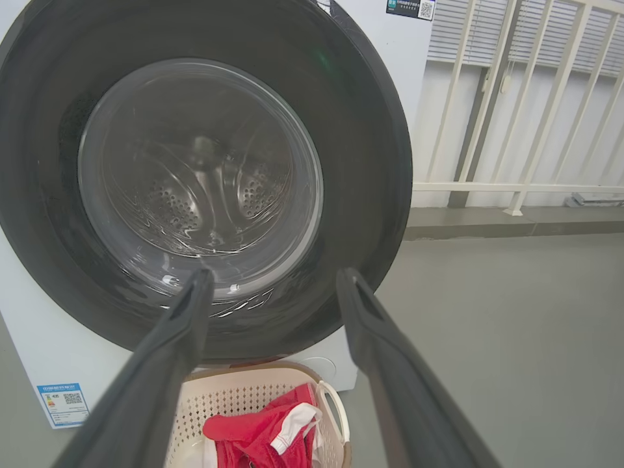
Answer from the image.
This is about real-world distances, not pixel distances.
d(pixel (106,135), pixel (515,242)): 194.1 centimetres
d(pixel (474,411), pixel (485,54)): 136.6 centimetres
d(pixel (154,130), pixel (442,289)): 113.4 centimetres
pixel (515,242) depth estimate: 178.1 centimetres
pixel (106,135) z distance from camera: 38.7 centimetres
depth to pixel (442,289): 123.2 centimetres
